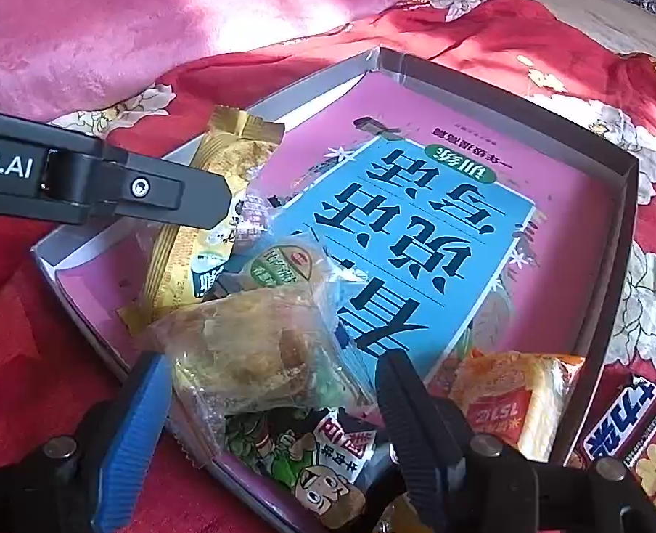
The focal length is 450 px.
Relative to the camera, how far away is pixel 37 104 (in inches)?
11.40

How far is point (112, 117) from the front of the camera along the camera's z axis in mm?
329

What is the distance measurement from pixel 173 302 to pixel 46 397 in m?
0.07

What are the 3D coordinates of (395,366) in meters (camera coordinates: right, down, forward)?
(0.017, 0.025, 0.108)

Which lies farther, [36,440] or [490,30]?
[490,30]

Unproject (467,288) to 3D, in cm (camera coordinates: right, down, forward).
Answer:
(6.8, 1.1, 20.9)

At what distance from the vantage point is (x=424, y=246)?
225 mm

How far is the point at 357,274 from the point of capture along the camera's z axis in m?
0.21

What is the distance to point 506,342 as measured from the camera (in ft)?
0.62

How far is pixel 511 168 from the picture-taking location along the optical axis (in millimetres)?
276

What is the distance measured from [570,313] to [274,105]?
0.21m

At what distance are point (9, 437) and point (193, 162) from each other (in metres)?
0.14

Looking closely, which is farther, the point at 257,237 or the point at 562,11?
the point at 562,11

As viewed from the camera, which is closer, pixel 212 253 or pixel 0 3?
pixel 212 253

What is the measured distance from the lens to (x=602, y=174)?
26.9 centimetres

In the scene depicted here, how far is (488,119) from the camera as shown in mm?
306

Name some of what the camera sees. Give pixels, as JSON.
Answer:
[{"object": "clear pastry bag", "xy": [260, 354]}]

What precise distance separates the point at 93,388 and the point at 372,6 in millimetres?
481
